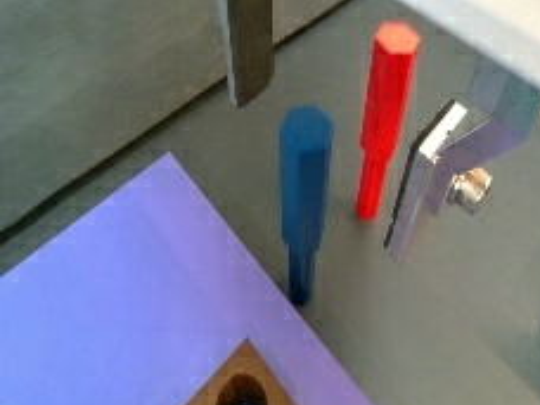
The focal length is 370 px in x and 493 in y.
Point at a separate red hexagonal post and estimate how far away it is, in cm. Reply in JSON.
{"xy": [396, 43], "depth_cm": 18.1}
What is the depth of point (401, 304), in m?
0.228
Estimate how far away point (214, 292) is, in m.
0.167
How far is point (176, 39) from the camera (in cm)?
29.6
